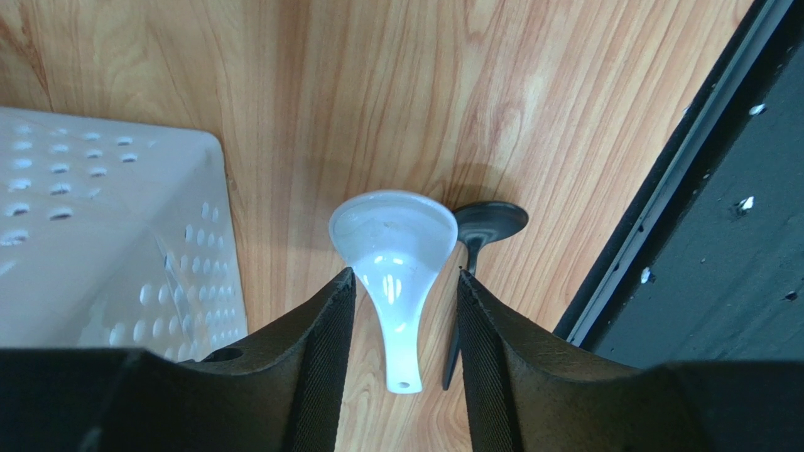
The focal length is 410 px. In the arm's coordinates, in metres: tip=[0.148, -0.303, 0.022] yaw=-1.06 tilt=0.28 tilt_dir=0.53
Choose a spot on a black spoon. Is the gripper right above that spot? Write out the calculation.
Black spoon: at (489, 225)
Where the gripper would land: (405, 281)
Gap right in the image ≈ 0.029 m
Gap up in the image ≈ 0.019 m
Image right, in the arm's axes = (cos(yaw), sin(yaw)) = (cos(-1.06), sin(-1.06)) = (0.489, -0.872)
Image up, in the arm's axes = (-sin(yaw), cos(yaw)) = (0.872, 0.489)
Move = gap right × image right + gap up × image up = 0.029 × (0.489, -0.872) + 0.019 × (0.872, 0.489) = (0.031, -0.016) m
Target = tip + move = (0.148, -0.303) + (0.031, -0.016) = (0.179, -0.319) m
Length of the move = √(0.031² + (-0.016)²) = 0.035 m
Lined up (within 0.02 m)? 0.035 ≥ 0.02, so no
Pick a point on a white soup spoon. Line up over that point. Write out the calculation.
White soup spoon: at (391, 250)
Where the gripper would land: (405, 281)
Gap right in the image ≈ -0.005 m
Gap up in the image ≈ 0.015 m
Image right, in the arm's axes = (cos(yaw), sin(yaw)) = (cos(-1.06), sin(-1.06)) = (0.489, -0.872)
Image up, in the arm's axes = (-sin(yaw), cos(yaw)) = (0.872, 0.489)
Move = gap right × image right + gap up × image up = -0.005 × (0.489, -0.872) + 0.015 × (0.872, 0.489) = (0.011, 0.012) m
Target = tip + move = (0.148, -0.303) + (0.011, 0.012) = (0.159, -0.291) m
Length of the move = √(0.011² + 0.012²) = 0.016 m
Lined up to begin with (within 0.02 m)? 0.016 < 0.02, so yes
